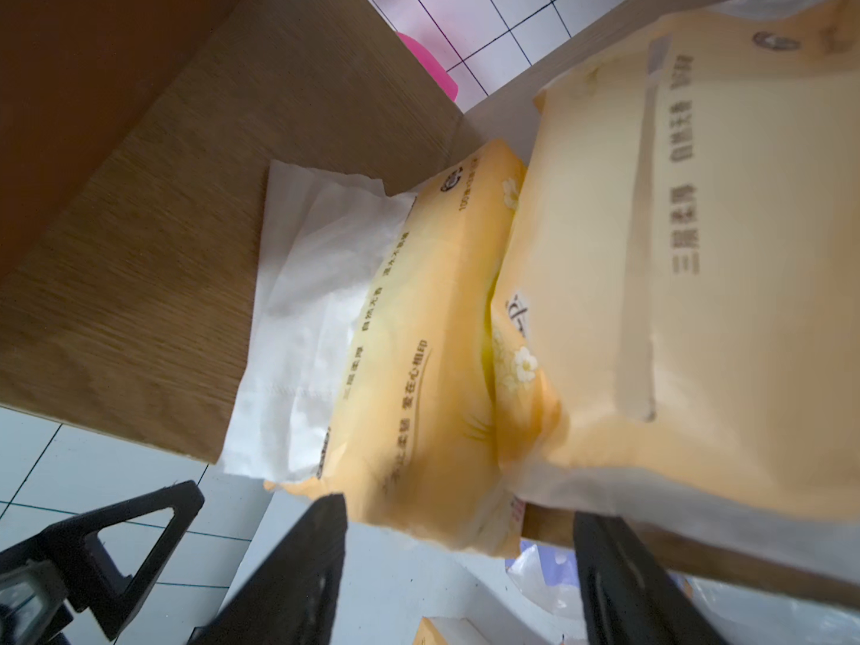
If a divider were set up midway between the loose white tissue at column 313, row 280 and the pale cream pack at column 767, row 243, which compartment would the pale cream pack at column 767, row 243 end up in, from the camera's view: right or left?
Answer: right
If someone wrongly assumed the yellow-orange pack at column 428, row 334 and the pale cream pack at column 767, row 243 were equally far from the camera, would they overestimate or underestimate how big the yellow-orange pack at column 428, row 334 is compared with the pale cream pack at column 767, row 243?
Answer: underestimate
First claim: the pale cream pack at column 767, row 243 is nearer the camera than the loose white tissue at column 313, row 280. Second claim: the loose white tissue at column 313, row 280 is nearer the camera than the pale cream pack at column 767, row 243. Which is true, the first claim or the second claim?
Answer: the first claim
Would shifting the yellow-orange pack at column 428, row 334 a little to the right in the picture bring it closer to the pale cream pack at column 767, row 243 there?
Answer: yes
